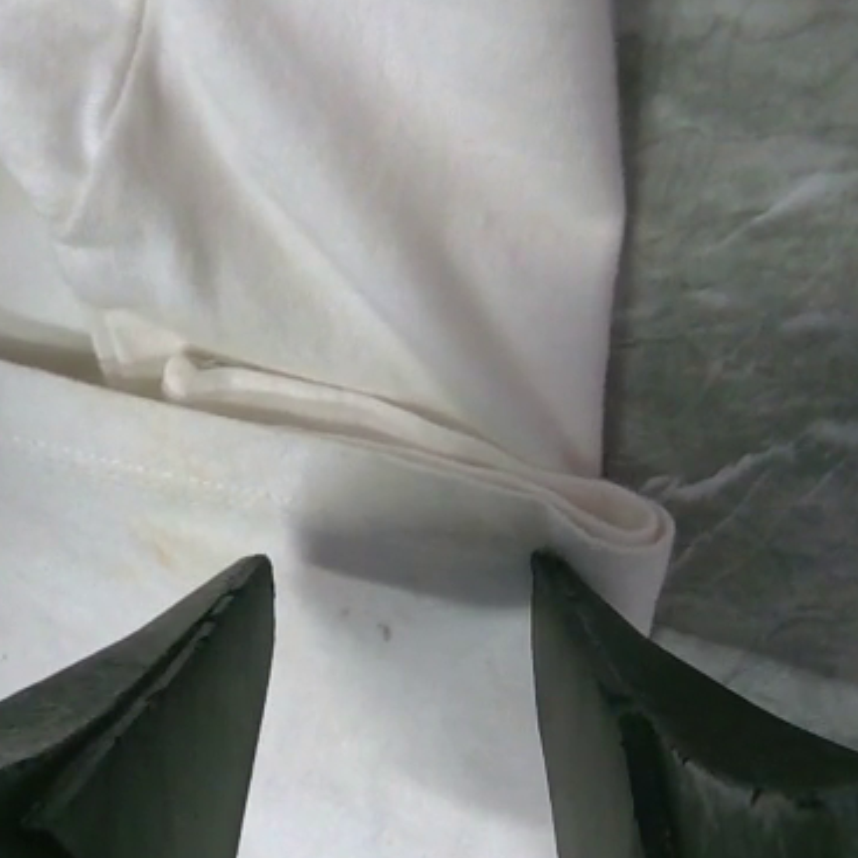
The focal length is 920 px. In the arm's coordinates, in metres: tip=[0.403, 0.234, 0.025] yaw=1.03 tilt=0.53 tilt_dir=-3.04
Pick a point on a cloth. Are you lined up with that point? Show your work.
Cloth: at (260, 174)
Spot straight below the gripper: (400, 581)
Offset right in the image: about -0.013 m
Offset up in the image: about 0.064 m
Image right, in the arm's axes = (cos(yaw), sin(yaw)) = (cos(1.03), sin(1.03)) = (0.515, 0.857)
Image up, in the arm's axes = (-sin(yaw), cos(yaw)) = (-0.857, 0.515)
Move = offset right * image right + offset up * image up = -0.013 * (0.515, 0.857) + 0.064 * (-0.857, 0.515) = (-0.062, 0.022) m
Goal = tip + move = (0.403, 0.234) + (-0.062, 0.022) = (0.341, 0.256) m
Length of the move = sqrt((-0.062)^2 + 0.022^2) = 0.066 m
Lined up (within 0.02 m)? 0.066 >= 0.02, so no
